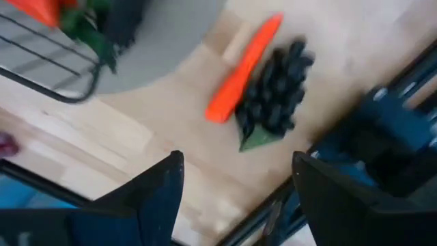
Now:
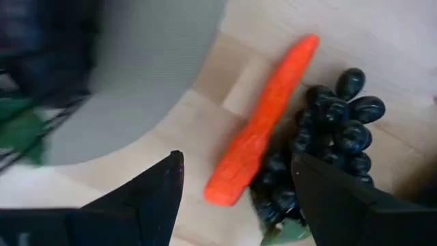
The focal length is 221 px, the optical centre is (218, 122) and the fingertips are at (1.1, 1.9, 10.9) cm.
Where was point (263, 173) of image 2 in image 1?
[244, 100]
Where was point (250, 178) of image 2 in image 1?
[235, 104]
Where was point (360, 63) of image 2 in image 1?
[307, 35]
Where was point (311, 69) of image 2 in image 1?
[277, 36]
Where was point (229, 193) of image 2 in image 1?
[221, 114]
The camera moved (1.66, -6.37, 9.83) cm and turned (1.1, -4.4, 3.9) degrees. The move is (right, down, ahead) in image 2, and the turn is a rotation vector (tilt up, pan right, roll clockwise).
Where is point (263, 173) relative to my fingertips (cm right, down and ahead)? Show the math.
Match in image 1: (244, 100)
Lens distortion: small
Without the rotation = (244, 100) rotated by (-1.1, 4.4, -3.9) degrees = (260, 102)
Shift in y = 102 - 173 = -71 px
Pixels from centre = 102 - 122 = -20 px
Depth = (focal length × move down - pixels from centre × move ahead) / shift = (221 × (-6.37) - (-20) × 9.83) / (-71) = (-1407.77 - (-196.6)) / (-71) = -1211.17 / (-71) = 17.1 cm
Right of the camera = (x - centre x) × depth / focal length = (263 - 218) × 17.1 / 221 = 3.5 cm
Down from the camera = (y - centre y) × depth / focal length = (173 - 122) × 17.1 / 221 = 3.9 cm
From the fingertips = (right, down, depth) - fingertips = (3.5, 3.9, 17.1) - (1.1, 1.9, 10.9) = (2.4, 2.0, 6.2) cm
Between the fingers? no
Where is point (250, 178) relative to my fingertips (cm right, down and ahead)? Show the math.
Match in image 1: (235, 104)
Lens distortion: small
Without the rotation = (235, 104) rotated by (-1.1, 4.4, -3.9) degrees = (251, 106)
Shift in y = 106 - 178 = -72 px
Pixels from centre = 106 - 122 = -16 px
Depth = (focal length × move down - pixels from centre × move ahead) / shift = (221 × (-6.37) - (-16) × 9.83) / (-72) = (-1407.77 - (-157.28)) / (-72) = -1250.49 / (-72) = 17.4 cm
Right of the camera = (x - centre x) × depth / focal length = (250 - 218) × 17.4 / 221 = 2.5 cm
Down from the camera = (y - centre y) × depth / focal length = (178 - 122) × 17.4 / 221 = 4.4 cm
From the fingertips = (right, down, depth) - fingertips = (2.5, 4.4, 17.4) - (1.1, 1.9, 10.9) = (1.4, 2.5, 6.5) cm
Between the fingers? no
